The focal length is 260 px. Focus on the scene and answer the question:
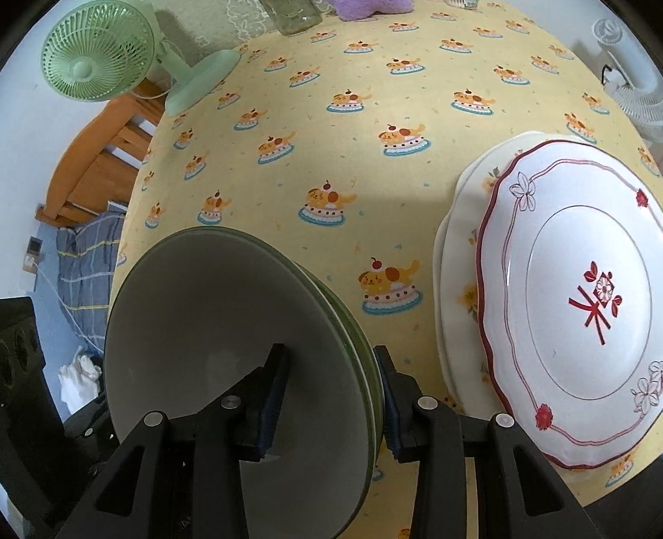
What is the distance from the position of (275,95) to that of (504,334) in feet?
1.036

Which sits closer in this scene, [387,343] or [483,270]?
[483,270]

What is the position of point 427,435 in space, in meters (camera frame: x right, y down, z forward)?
(0.028, 0.048, 0.061)

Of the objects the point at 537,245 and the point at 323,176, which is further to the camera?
the point at 323,176

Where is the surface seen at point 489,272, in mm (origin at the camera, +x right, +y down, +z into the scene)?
(68, 0, 98)

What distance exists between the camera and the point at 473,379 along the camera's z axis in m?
0.094

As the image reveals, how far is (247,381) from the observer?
0.285 ft

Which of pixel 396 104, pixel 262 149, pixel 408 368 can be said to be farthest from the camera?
pixel 262 149

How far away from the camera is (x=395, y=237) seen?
16.8 centimetres

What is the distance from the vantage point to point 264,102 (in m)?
0.259

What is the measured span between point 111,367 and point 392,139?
239 millimetres

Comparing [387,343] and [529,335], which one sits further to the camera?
[387,343]

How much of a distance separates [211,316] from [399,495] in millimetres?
162

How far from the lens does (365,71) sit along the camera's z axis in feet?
0.729

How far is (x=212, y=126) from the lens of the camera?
0.282 meters

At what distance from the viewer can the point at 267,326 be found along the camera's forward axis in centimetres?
11.7

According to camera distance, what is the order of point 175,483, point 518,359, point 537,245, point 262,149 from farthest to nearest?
point 262,149 > point 537,245 > point 518,359 > point 175,483

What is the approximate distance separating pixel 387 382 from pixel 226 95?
401mm

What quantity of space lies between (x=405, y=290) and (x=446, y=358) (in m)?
0.059

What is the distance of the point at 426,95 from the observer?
191mm

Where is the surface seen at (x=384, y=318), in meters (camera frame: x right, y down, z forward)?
(0.032, 0.030, 0.157)

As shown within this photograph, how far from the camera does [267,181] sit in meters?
0.218

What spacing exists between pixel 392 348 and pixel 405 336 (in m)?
0.011
